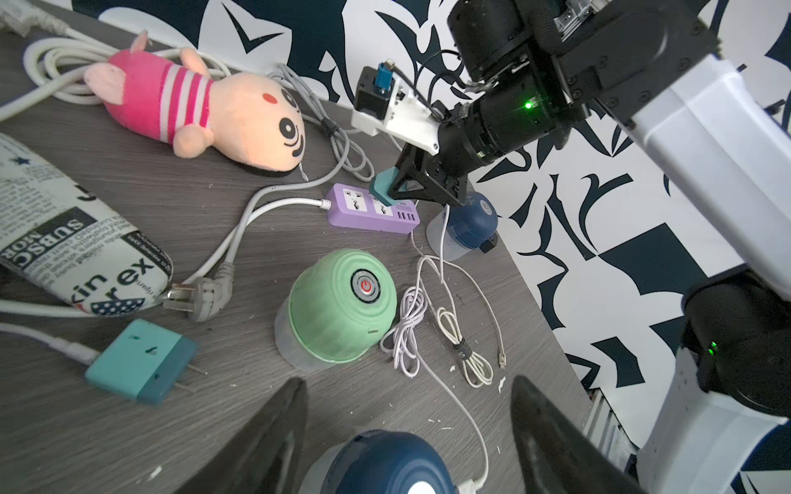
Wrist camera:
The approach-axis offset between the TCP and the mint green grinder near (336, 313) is 10 cm.
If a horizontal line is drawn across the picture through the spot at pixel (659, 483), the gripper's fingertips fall above it.
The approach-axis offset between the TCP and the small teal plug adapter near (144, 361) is 7 cm.
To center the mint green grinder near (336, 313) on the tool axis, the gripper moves 5 cm to the left and 5 cm down.
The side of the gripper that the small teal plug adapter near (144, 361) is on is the left.
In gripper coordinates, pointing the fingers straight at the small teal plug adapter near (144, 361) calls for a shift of 18 cm to the left and 7 cm down.
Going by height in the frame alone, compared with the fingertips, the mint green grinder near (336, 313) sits higher.
